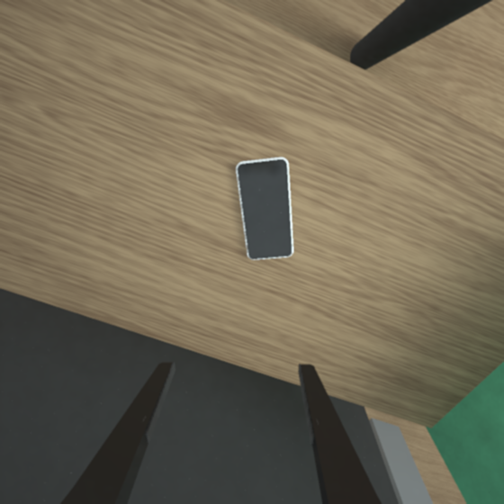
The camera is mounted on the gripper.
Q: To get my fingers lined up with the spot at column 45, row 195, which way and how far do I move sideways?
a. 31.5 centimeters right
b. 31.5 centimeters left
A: b
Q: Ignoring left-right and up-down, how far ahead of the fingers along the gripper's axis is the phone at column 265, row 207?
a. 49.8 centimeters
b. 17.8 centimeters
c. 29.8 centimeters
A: c
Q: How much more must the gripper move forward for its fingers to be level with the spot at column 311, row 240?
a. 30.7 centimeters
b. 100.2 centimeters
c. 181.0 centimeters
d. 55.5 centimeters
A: a
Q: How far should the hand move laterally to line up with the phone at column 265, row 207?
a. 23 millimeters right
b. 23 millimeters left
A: a
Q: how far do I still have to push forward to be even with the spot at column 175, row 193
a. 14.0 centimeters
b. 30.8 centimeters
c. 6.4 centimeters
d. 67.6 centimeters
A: b
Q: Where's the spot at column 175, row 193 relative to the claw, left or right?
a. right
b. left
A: b
